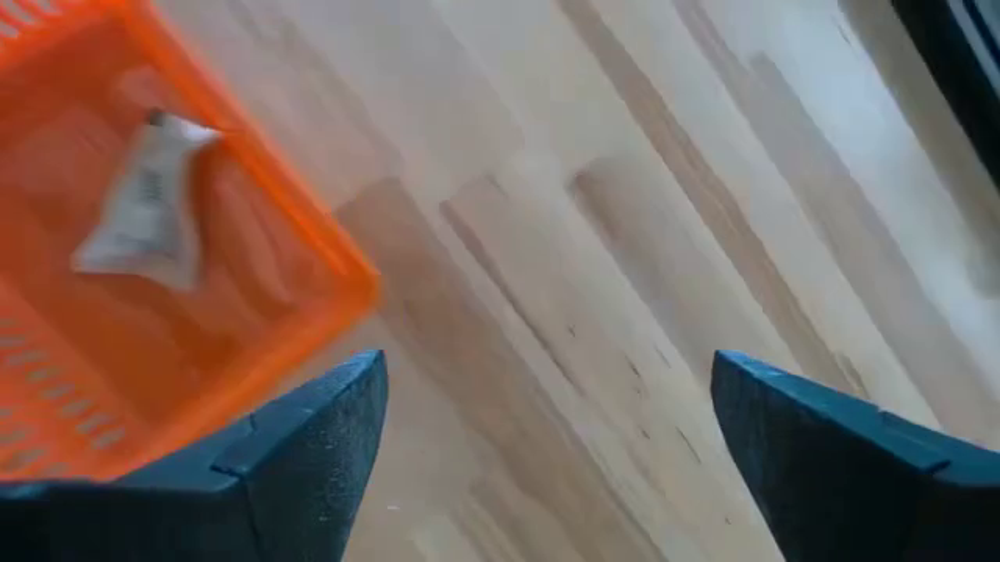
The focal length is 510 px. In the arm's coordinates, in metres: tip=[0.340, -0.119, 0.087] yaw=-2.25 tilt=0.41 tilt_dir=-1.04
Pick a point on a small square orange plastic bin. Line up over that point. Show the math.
Small square orange plastic bin: pixel (141, 361)
Where the gripper would land: (496, 334)
Gap right in the image ≈ -0.127 m
Gap up in the image ≈ -0.009 m
Image right, in the arm's axes = (cos(yaw), sin(yaw)) = (cos(-2.25), sin(-2.25)) = (-0.628, -0.778)
Image up, in the arm's axes = (-sin(yaw), cos(yaw)) = (0.778, -0.628)
Move = gap right × image right + gap up × image up = -0.127 × (-0.628, -0.778) + (-0.009) × (0.778, -0.628) = (0.073, 0.104) m
Goal = tip + move = (0.340, -0.119) + (0.073, 0.104) = (0.413, -0.015) m
Length of the move = √(0.073² + 0.104²) = 0.127 m
Already lined up (within 0.02 m)? 0.127 ≥ 0.02, so no
